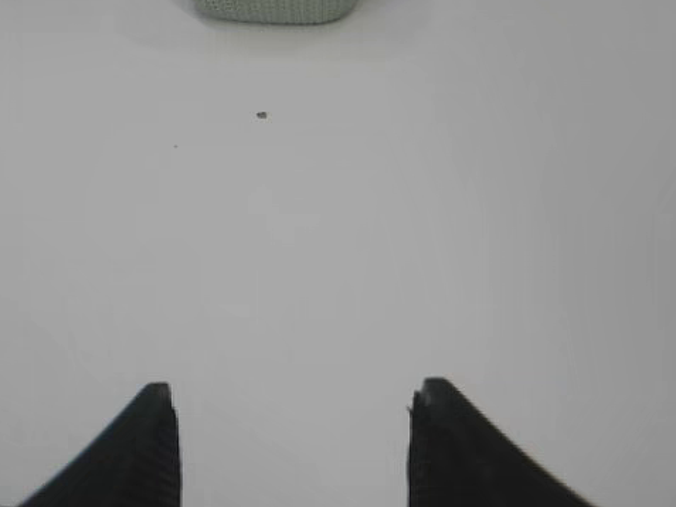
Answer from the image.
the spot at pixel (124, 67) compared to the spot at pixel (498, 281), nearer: the spot at pixel (498, 281)
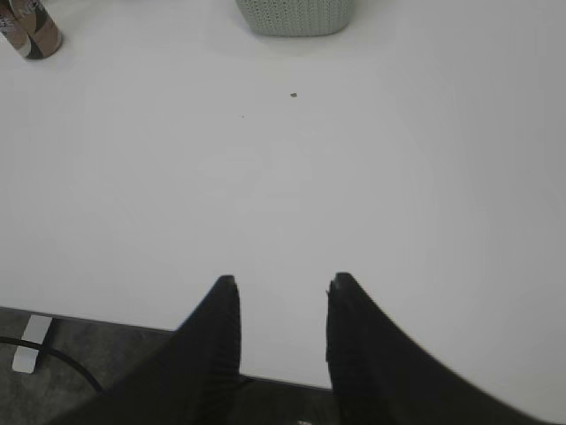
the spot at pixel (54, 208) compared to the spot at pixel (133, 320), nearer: the spot at pixel (133, 320)
